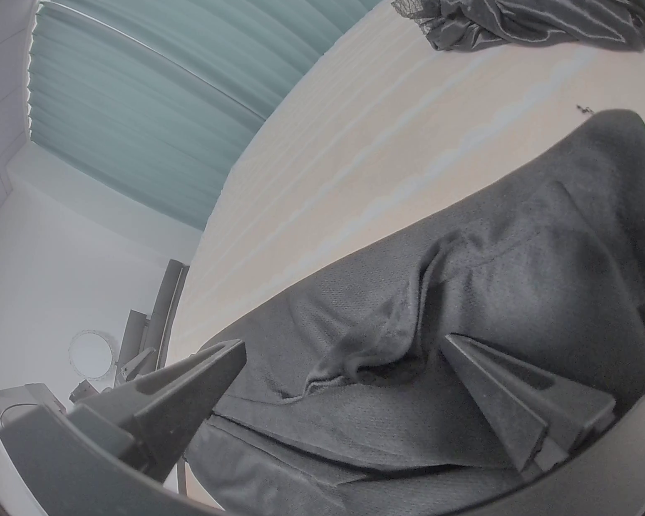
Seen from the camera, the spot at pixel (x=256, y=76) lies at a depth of 109.8 cm.
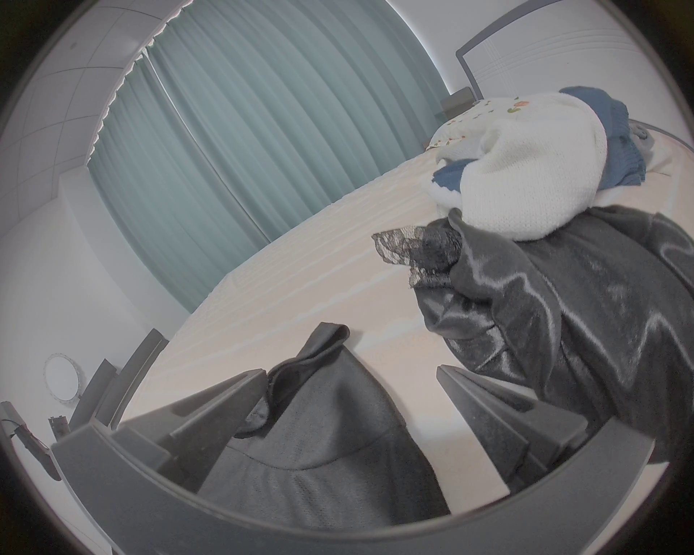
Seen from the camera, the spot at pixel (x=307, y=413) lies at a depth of 11.3 cm.
